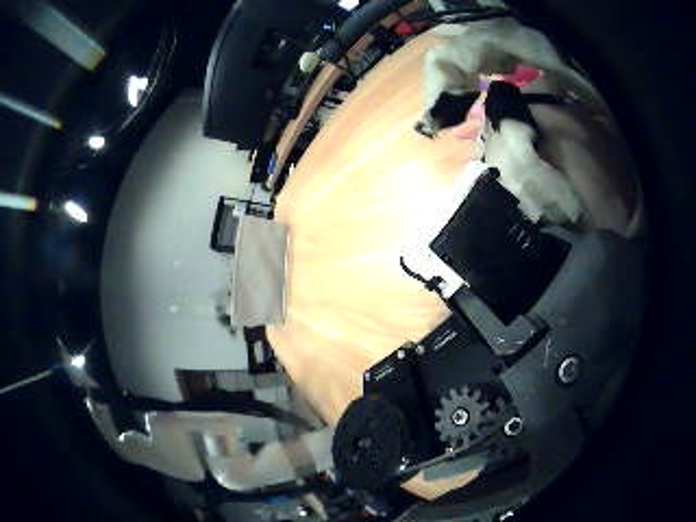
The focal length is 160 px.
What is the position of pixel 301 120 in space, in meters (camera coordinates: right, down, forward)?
(-0.154, -0.456, 0.435)

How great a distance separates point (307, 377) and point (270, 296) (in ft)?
0.826

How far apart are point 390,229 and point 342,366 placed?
0.204 metres

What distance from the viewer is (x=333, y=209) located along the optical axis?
28.3 cm

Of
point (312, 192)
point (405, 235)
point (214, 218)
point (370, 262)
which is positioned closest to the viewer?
point (405, 235)

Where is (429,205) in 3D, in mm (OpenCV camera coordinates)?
(75, -47, 137)

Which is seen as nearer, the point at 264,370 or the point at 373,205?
the point at 373,205

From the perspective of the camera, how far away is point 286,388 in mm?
2538

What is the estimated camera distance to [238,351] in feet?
6.917

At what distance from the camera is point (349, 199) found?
24.8cm

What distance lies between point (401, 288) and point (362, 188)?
0.489ft

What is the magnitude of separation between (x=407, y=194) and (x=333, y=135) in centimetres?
29.9

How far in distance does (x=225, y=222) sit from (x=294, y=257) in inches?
111.23

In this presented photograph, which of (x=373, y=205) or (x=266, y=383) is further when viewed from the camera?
(x=266, y=383)

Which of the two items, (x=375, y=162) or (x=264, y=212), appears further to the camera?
(x=264, y=212)

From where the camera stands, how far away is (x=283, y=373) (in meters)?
2.429

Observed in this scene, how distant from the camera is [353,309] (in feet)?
0.692

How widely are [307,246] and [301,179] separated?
271mm

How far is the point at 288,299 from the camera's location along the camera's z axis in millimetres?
459

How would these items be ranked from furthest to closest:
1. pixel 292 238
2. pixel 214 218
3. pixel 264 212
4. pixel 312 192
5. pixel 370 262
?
pixel 264 212 > pixel 214 218 > pixel 292 238 > pixel 312 192 > pixel 370 262

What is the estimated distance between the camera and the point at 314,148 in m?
0.440

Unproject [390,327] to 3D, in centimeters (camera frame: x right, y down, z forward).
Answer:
(4.4, 7.3, 15.8)

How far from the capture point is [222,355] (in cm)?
194.7
